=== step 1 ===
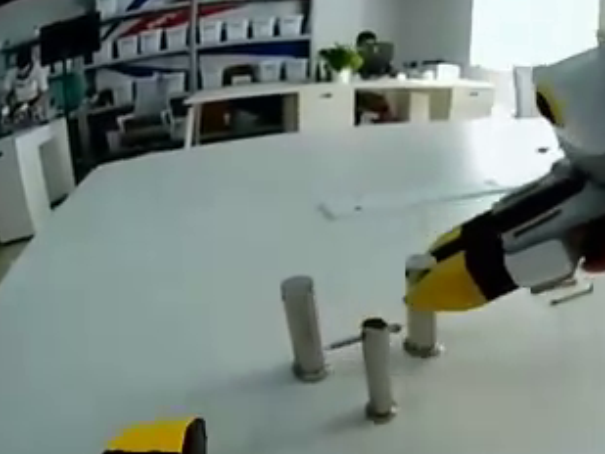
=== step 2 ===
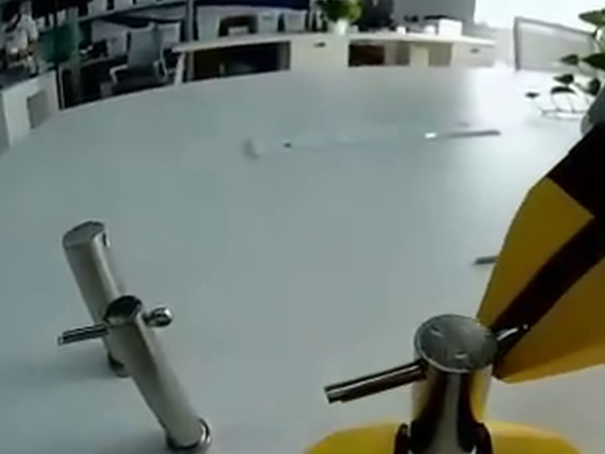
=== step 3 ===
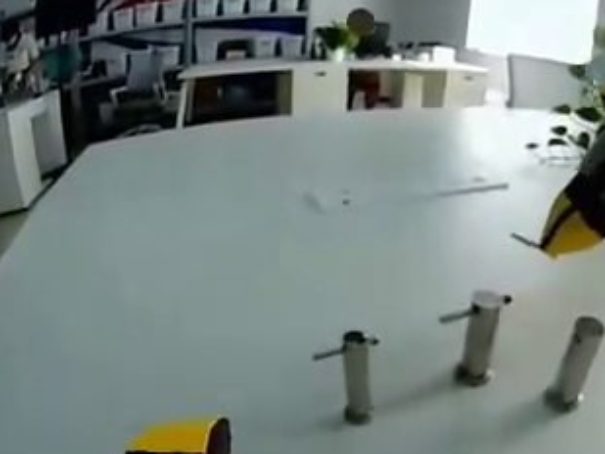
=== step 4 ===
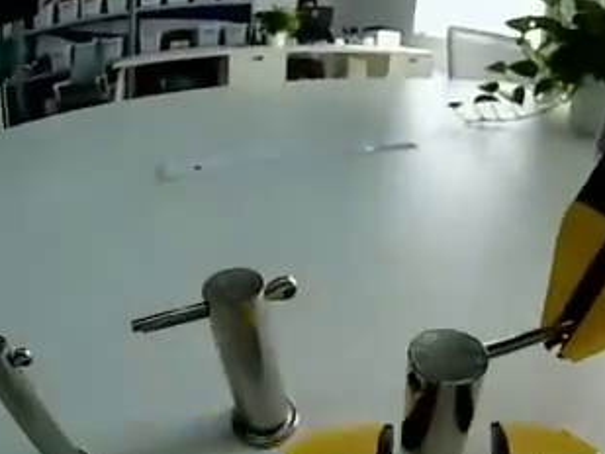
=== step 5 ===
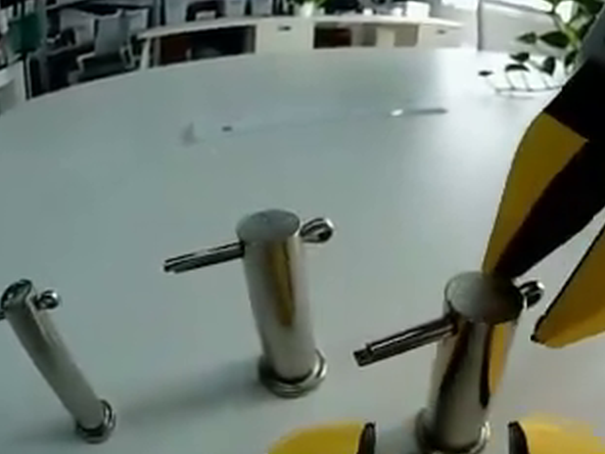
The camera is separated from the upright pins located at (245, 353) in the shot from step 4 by 123 mm.
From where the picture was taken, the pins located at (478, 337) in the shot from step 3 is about 229 mm away.
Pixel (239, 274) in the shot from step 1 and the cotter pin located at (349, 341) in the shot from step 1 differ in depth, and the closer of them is the cotter pin located at (349, 341) in the shot from step 1.
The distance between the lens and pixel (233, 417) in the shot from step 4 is 152 mm.
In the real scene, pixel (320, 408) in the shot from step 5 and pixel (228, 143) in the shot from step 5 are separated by 289 mm, point to point.
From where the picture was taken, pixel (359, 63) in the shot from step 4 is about 3371 mm away.
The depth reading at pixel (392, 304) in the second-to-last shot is 215 mm.
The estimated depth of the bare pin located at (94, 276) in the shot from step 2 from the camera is 150 mm.
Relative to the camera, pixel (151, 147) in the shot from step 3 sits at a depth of 851 mm.
